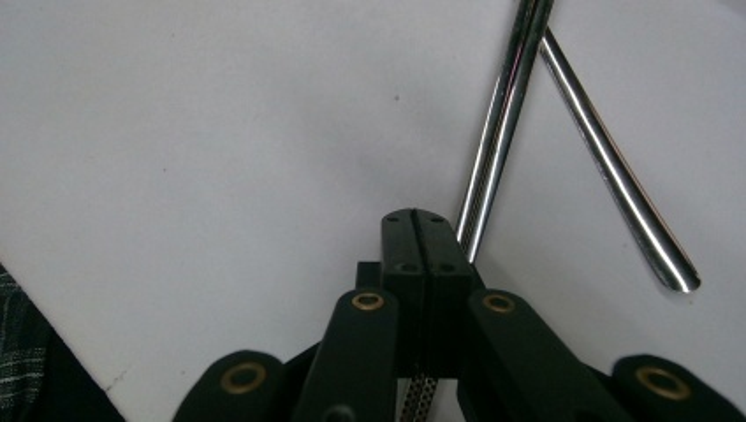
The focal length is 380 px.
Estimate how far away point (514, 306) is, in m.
0.067
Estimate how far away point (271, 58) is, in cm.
12.9
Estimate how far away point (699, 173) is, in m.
0.115
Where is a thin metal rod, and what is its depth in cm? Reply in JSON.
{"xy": [662, 250], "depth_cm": 10.9}
